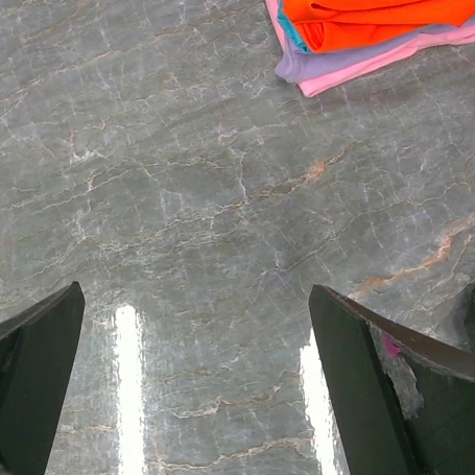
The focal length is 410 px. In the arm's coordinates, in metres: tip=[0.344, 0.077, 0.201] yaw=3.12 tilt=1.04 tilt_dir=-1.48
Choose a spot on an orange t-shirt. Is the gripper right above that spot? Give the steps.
Orange t-shirt: at (370, 12)
Where the gripper would land: (239, 300)
Error right in the picture ≈ 0.098 m
Error up in the picture ≈ 0.191 m
Picture right, in the arm's axes = (cos(yaw), sin(yaw)) = (cos(3.12), sin(3.12)) = (-1.000, 0.022)
Picture up, in the arm's axes = (-sin(yaw), cos(yaw)) = (-0.022, -1.000)
Move = error right × picture right + error up × picture up = 0.098 × (-1.000, 0.022) + 0.191 × (-0.022, -1.000) = (-0.102, -0.189) m
Goal = tip + move = (0.344, 0.077) + (-0.102, -0.189) = (0.242, -0.112) m
Distance to move = √((-0.102)² + (-0.189)²) = 0.215 m
Lined up (within 0.02 m)? 0.215 ≥ 0.02, so no
